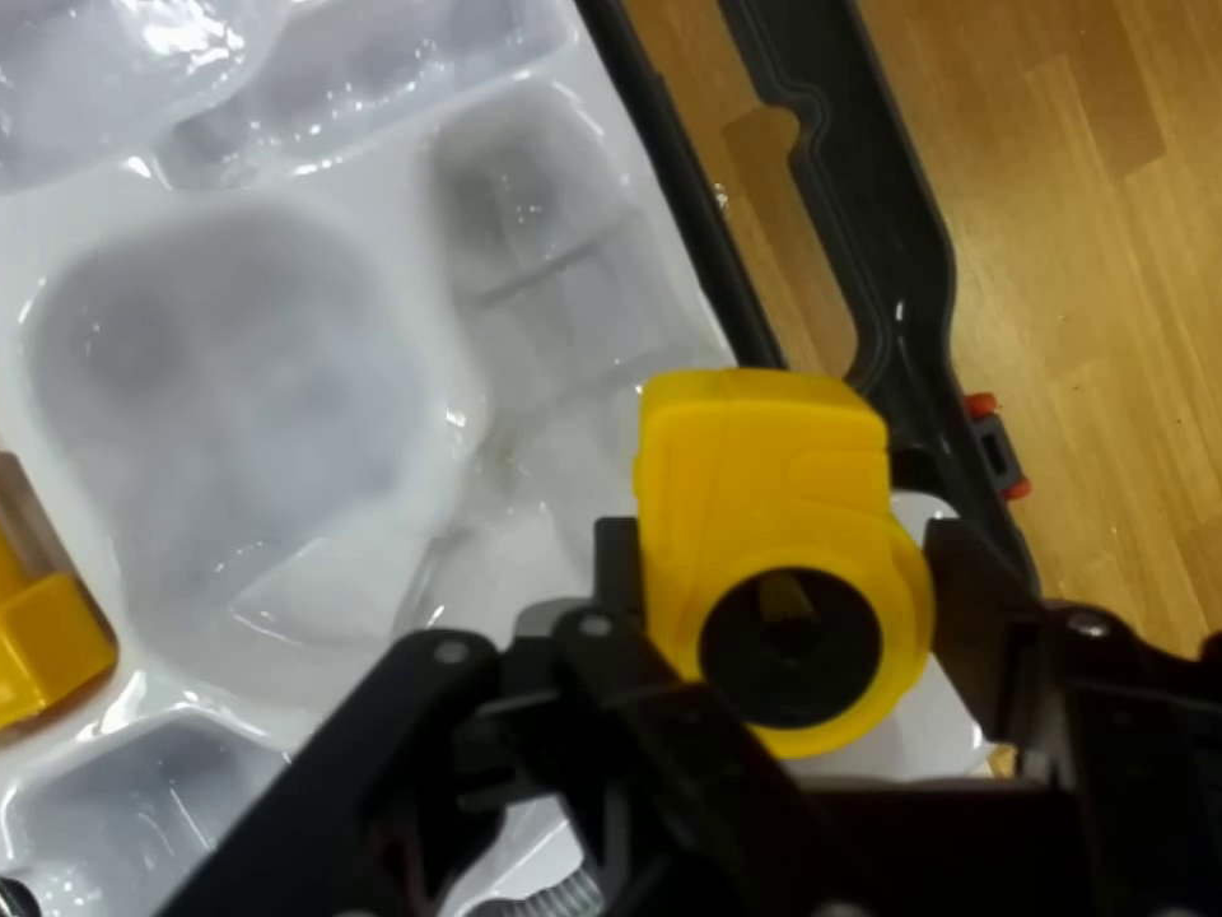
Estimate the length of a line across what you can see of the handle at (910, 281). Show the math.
Physical size ~ 2.3 cm
Endpoints: (847, 304), (955, 266)
Size in the image = sqrt((955 - 847)**2 + (304 - 266)**2) = 114 px
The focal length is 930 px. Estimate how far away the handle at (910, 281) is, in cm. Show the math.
Distance from the camera = focal length * physical size / size in the image = 930 * 2.3 / 114 = 18.8 cm
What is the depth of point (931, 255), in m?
0.191
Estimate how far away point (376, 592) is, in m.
0.188
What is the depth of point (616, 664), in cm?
11.5
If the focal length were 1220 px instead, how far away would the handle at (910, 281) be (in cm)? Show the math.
Distance from the camera = focal length * physical size / size in the image = 1220 * 2.3 / 114 = 24.6 cm
